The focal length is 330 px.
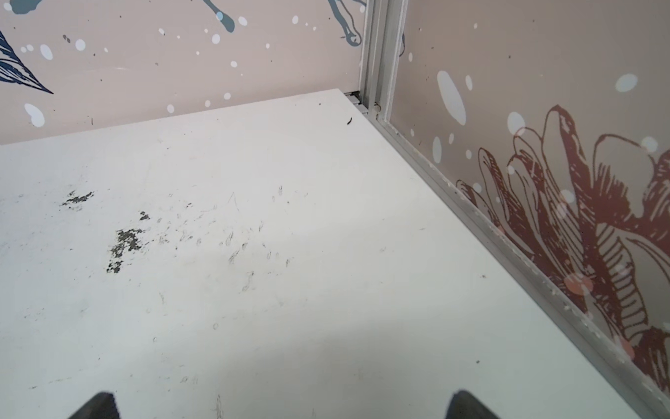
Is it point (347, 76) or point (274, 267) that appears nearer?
point (274, 267)

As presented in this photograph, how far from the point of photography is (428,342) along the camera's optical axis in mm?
223

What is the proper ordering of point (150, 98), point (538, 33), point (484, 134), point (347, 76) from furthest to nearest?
point (347, 76) → point (150, 98) → point (484, 134) → point (538, 33)

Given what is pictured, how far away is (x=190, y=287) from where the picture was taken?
235 mm

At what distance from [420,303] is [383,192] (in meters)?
0.115

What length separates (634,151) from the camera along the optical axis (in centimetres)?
24.3

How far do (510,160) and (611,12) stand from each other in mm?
121

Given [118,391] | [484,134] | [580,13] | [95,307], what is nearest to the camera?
[118,391]

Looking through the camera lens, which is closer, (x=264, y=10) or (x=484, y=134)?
(x=484, y=134)

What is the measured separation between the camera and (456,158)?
0.400m

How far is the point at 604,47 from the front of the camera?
24.5cm

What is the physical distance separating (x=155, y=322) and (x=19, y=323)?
0.322ft

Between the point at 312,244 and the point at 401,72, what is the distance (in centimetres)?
29.5

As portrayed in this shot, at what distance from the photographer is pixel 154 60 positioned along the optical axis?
0.396 m

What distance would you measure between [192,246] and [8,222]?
18.4 centimetres

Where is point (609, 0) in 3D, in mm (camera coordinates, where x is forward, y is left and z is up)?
(237, -165, 120)

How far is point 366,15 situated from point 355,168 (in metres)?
0.230

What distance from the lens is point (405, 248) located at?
0.279m

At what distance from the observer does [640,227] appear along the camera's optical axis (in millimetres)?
250

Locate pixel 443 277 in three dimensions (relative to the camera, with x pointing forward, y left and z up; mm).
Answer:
(261, -77, -47)

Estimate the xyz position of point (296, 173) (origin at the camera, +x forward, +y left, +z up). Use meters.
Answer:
(0.345, 0.042, 0.035)

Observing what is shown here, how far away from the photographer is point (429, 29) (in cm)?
39.9

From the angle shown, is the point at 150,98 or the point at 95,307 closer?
the point at 95,307
